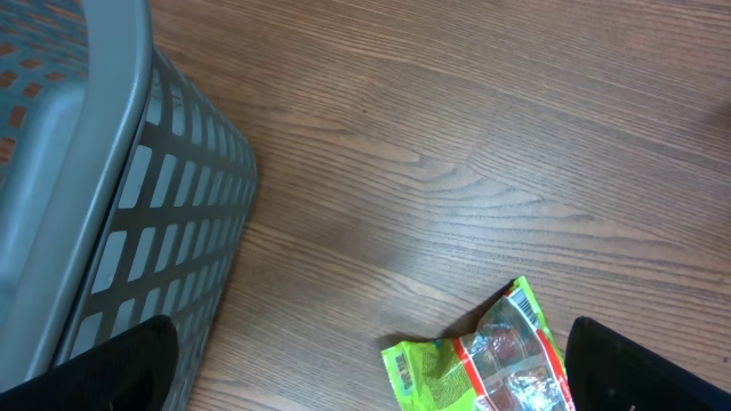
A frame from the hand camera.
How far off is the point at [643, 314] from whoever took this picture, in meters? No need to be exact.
0.37 m

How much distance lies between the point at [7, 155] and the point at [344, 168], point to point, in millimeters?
320 mm

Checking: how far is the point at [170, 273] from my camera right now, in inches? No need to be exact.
8 in

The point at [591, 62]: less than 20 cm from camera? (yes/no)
no

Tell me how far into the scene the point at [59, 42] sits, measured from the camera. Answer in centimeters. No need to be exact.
32 cm

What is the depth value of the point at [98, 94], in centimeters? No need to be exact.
11 cm

